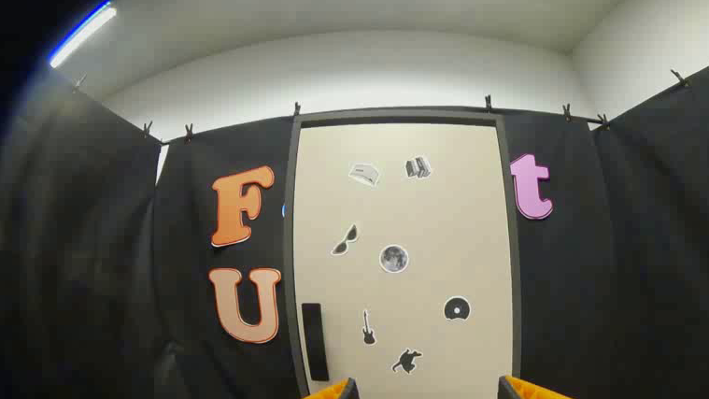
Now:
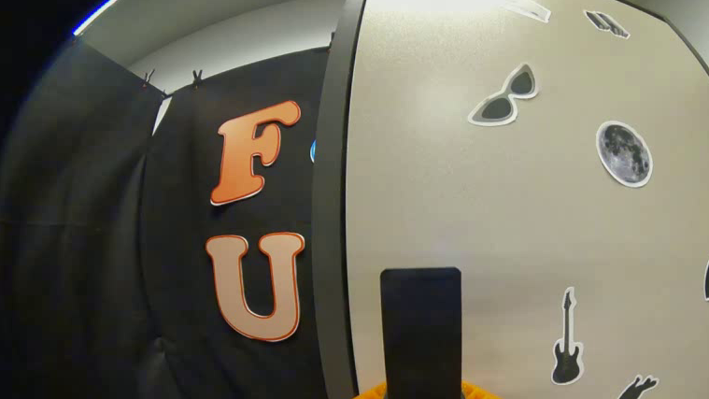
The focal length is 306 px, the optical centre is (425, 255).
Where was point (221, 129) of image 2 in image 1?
[215, 185]
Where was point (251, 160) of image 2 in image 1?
[240, 214]
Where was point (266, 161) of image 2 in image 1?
[251, 215]
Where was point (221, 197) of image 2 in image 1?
[219, 241]
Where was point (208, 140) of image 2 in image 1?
[205, 190]
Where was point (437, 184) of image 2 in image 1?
[371, 275]
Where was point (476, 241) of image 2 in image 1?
[390, 301]
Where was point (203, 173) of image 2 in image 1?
[203, 217]
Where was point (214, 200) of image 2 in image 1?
[214, 242]
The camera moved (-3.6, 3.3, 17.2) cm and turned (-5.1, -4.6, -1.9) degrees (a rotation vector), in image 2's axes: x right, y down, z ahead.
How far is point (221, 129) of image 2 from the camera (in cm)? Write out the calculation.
Match in image 1: (215, 185)
Lens distortion: too large to triangulate
Estimated depth ≈ 61.1 cm
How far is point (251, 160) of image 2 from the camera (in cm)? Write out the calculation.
Match in image 1: (240, 214)
Lens distortion: too large to triangulate
Estimated depth ≈ 61.5 cm
